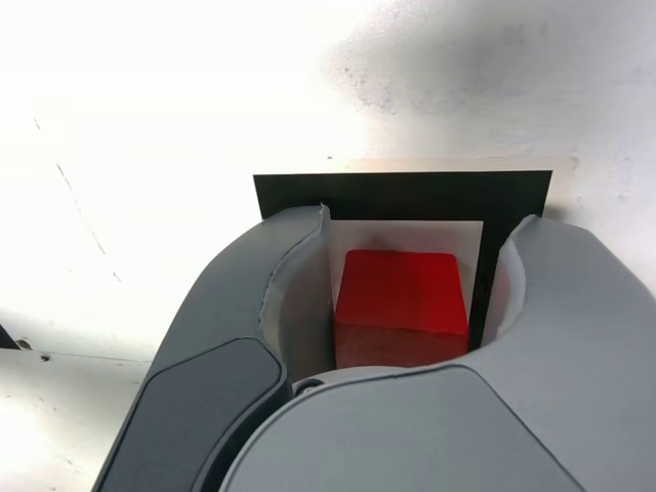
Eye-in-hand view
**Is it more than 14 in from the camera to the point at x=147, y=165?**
no

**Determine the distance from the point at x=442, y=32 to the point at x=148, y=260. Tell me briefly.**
Going straight from the point at x=442, y=32 to the point at x=148, y=260 covers 143 mm.

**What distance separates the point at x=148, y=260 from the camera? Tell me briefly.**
Relative to the camera, the point at x=148, y=260 sits at a depth of 175 mm.

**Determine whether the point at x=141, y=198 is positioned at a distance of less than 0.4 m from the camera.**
yes

